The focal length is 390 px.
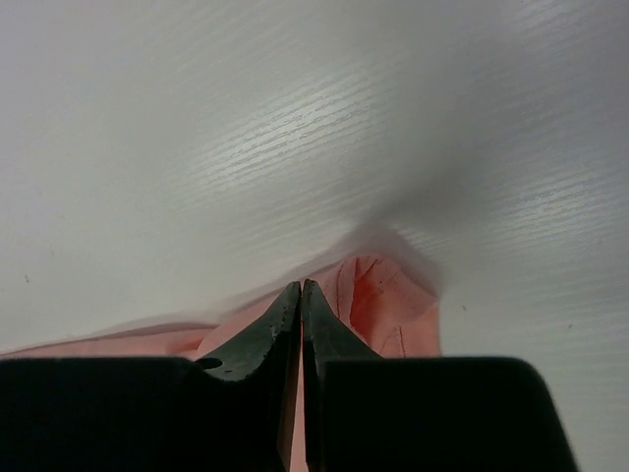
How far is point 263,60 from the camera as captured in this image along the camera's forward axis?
0.502ft

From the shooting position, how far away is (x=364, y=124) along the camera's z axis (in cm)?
15.2

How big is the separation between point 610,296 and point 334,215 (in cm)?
11.5

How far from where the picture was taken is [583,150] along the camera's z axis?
0.133 metres

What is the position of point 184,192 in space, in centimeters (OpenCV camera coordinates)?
(-6.6, -2.3, 19.4)

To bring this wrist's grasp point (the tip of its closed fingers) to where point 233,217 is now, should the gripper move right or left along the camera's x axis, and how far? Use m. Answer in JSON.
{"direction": "left", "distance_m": 0.036}

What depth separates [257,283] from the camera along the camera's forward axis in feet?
0.673

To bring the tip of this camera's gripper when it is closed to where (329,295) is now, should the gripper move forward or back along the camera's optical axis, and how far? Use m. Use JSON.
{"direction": "forward", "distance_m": 0.031}

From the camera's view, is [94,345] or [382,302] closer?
[382,302]

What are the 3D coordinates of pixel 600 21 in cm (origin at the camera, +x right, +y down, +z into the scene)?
(8.6, -6.6, 11.6)

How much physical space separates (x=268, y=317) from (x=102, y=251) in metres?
0.174

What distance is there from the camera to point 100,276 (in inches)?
9.64

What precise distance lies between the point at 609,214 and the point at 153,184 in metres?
0.199

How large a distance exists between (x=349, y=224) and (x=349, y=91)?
0.056 meters

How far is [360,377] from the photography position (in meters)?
0.033

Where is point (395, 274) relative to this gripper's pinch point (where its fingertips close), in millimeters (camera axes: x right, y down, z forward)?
(40, -3, 24)

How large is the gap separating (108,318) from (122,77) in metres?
0.162

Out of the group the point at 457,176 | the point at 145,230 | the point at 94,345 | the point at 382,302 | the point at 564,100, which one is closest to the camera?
the point at 564,100

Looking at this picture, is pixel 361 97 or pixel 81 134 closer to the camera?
pixel 361 97

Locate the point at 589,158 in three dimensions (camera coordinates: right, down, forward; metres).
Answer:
(0.095, -0.028, 0.133)

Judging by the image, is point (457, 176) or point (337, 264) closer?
point (457, 176)

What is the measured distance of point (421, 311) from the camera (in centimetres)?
17.6

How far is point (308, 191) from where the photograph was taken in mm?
172

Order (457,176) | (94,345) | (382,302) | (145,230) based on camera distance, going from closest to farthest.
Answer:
(457,176) < (382,302) < (145,230) < (94,345)

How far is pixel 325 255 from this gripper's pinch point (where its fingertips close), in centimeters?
3.8

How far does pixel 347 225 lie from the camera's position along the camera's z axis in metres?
0.174

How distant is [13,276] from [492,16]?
33.0 cm
